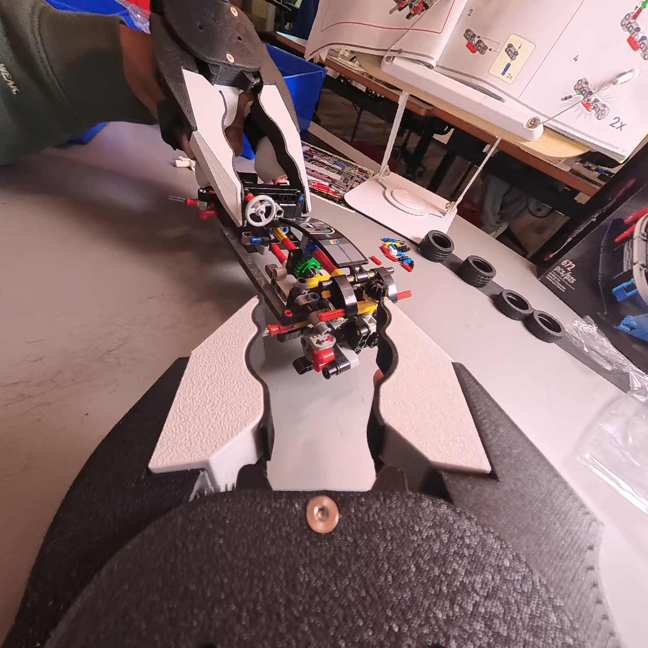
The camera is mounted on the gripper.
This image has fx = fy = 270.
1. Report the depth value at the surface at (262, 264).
About 11.1 in
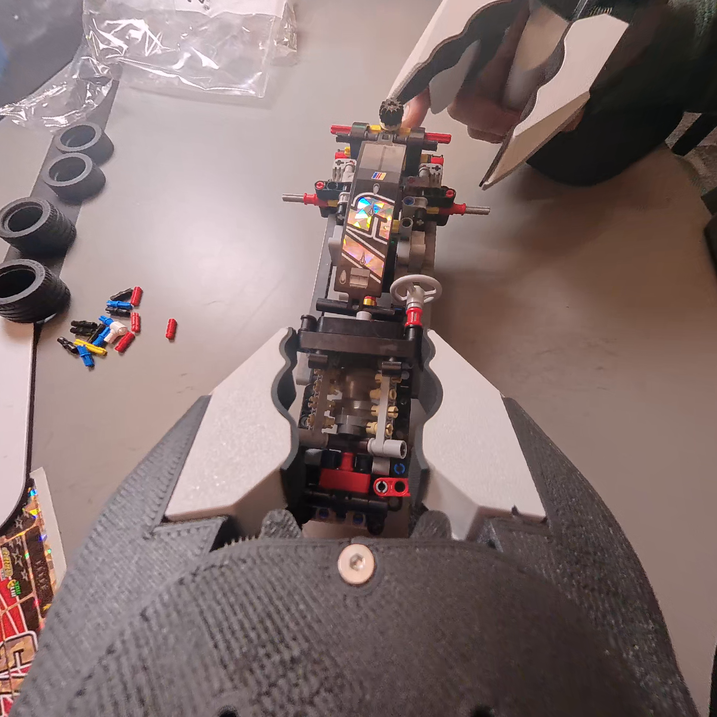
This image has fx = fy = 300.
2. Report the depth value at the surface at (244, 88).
About 12.4 in
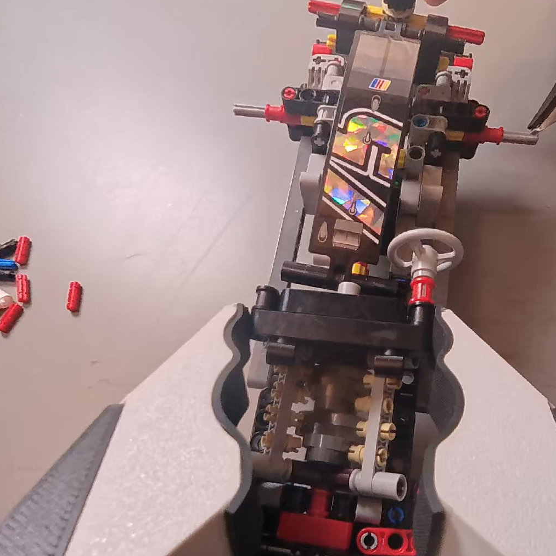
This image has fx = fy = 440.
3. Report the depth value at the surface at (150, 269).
About 9.8 in
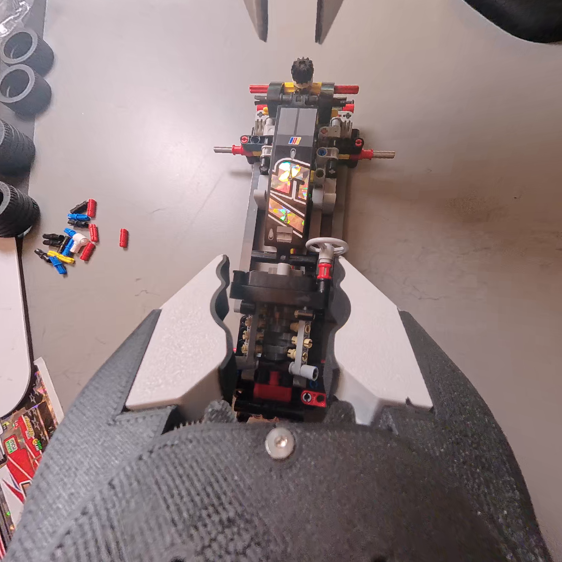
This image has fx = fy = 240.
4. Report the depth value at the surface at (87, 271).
About 7.9 in
